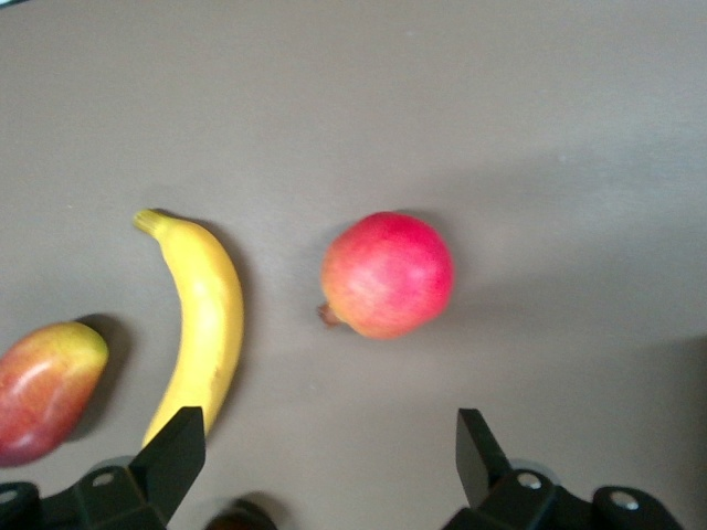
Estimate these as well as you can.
Turn this photo upside down. Is the gripper then to the right or left of the red-yellow mango?

left

Working rightmost-first in the camera view, which should be grasped before the other, the red-yellow mango or the pinkish-red round fruit at <387, 275>?

the pinkish-red round fruit

Measuring distance in pixels from the image's bottom edge, which of the red-yellow mango or the pinkish-red round fruit at <387, 275> is closer?

the red-yellow mango

